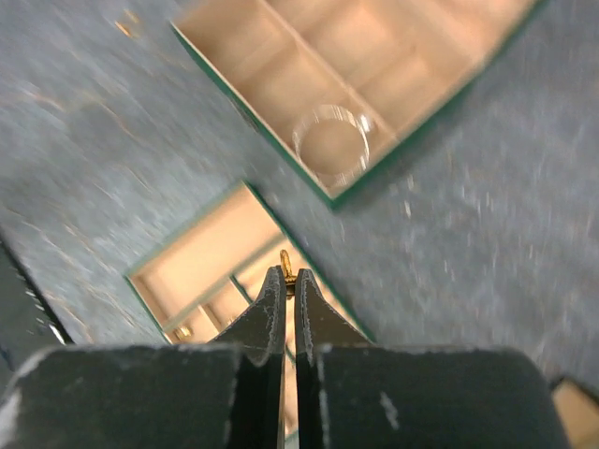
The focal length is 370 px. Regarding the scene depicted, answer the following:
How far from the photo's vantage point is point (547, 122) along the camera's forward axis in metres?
0.346

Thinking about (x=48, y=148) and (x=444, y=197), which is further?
(x=48, y=148)

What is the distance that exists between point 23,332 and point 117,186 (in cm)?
18.4

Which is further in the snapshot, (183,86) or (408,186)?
(183,86)

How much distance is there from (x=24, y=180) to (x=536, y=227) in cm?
54.0

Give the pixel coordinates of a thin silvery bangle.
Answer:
[330,147]

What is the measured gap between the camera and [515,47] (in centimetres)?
35.8

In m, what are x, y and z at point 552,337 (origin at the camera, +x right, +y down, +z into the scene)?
(0.228, 0.100, 0.324)

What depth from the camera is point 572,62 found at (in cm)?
34.9

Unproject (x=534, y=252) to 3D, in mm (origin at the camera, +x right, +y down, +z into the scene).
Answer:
(218, 25, 334)

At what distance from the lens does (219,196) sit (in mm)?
380

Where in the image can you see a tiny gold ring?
[286,265]

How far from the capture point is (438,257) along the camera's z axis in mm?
345

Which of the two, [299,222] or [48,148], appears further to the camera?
[48,148]

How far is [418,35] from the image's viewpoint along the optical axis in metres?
0.332

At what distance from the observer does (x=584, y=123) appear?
0.341 meters

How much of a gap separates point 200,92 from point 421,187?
0.831 feet

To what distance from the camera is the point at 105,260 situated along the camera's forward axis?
38.8 centimetres

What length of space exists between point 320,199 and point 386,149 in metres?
0.090
